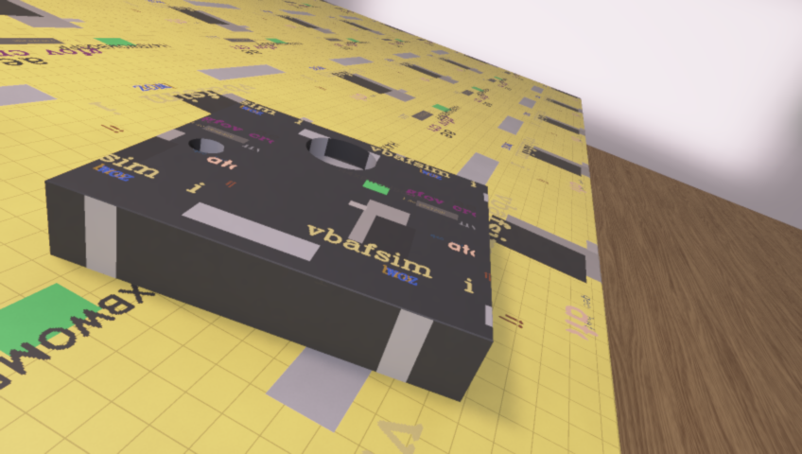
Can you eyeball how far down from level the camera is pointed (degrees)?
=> 28
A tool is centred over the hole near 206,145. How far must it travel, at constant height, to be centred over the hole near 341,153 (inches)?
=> 3
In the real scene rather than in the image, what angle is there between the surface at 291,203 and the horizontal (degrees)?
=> 0
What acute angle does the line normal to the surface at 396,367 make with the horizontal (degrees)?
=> 0
